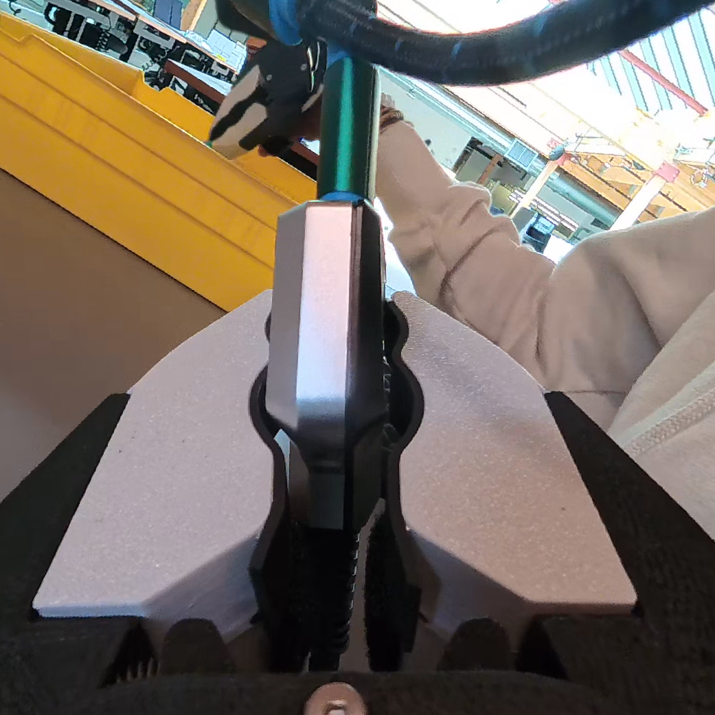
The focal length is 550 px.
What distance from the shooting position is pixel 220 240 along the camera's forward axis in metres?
0.40

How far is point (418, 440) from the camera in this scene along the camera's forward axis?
0.09 metres

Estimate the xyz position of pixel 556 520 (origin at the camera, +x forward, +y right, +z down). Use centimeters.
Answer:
(7.3, 2.6, 2.1)

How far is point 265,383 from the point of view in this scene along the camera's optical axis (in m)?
0.10

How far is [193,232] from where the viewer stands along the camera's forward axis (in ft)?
1.30

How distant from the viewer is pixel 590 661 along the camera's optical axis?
0.06m

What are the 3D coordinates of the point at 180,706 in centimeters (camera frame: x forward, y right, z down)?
(5.1, -1.6, 3.1)

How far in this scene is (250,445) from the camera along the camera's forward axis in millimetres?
83

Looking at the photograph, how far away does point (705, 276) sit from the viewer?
390mm

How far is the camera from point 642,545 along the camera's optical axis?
71mm

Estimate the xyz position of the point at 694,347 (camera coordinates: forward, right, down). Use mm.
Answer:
(335, 200, -7)

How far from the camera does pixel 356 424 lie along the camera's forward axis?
87 millimetres
